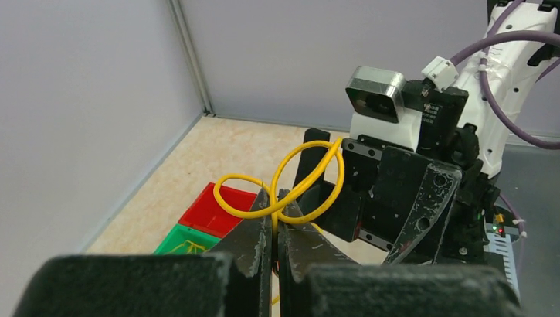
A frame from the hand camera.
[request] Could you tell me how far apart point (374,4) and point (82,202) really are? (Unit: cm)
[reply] ~80.8 centimeters.
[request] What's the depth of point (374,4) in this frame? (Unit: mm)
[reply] ~756 millimeters.
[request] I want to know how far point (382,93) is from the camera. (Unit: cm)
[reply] ~24.6 centimeters.
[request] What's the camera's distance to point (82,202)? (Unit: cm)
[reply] ~75.7 centimeters.
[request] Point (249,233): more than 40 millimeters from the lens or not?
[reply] Yes.
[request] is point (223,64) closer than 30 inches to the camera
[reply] No.
